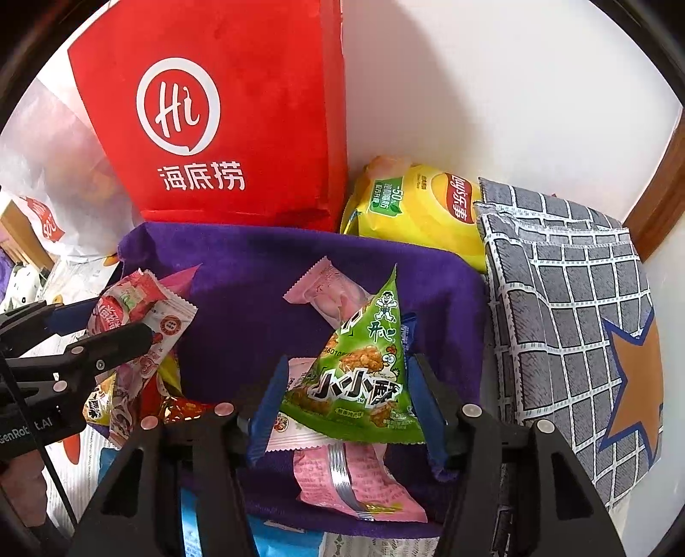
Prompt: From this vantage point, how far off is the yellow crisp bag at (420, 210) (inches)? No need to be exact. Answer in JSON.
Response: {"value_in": 8}

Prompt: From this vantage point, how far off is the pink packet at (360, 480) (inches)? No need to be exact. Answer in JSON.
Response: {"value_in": 4}

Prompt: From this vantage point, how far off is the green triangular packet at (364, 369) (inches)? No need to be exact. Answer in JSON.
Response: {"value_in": 4}

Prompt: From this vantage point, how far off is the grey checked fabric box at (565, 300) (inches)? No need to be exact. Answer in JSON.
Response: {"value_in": 7}

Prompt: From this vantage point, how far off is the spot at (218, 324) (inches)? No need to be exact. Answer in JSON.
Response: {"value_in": 8}

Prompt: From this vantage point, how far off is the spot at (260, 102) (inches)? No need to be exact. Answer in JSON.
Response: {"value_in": 5}

